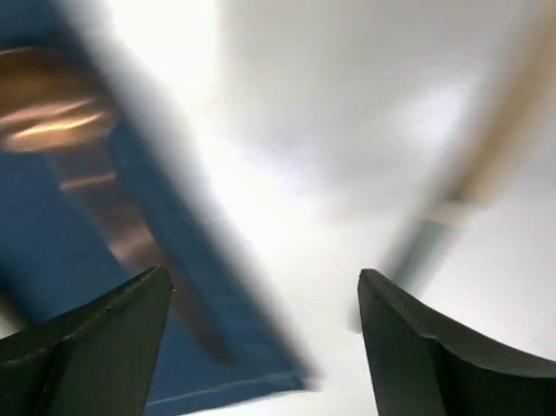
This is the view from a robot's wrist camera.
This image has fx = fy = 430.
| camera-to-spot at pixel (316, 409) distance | 0.297 m |
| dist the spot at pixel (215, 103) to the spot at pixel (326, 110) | 0.046 m |
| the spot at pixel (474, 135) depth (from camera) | 0.183 m |
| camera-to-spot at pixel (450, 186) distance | 0.197 m |
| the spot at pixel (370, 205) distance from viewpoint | 0.204 m |
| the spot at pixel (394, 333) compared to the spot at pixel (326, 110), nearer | the spot at pixel (394, 333) |
